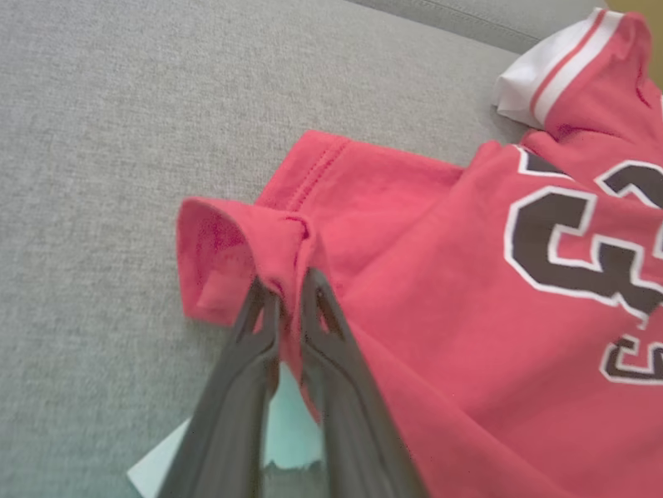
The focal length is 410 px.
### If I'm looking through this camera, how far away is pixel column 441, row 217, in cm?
About 15.9 cm.

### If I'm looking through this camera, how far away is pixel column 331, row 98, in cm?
About 21.4 cm.

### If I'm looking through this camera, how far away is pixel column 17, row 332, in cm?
About 10.9 cm.

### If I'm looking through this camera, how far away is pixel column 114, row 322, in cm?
About 12.1 cm.

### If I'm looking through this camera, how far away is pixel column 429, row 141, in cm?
About 22.5 cm.

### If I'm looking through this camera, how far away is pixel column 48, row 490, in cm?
About 9.7 cm.

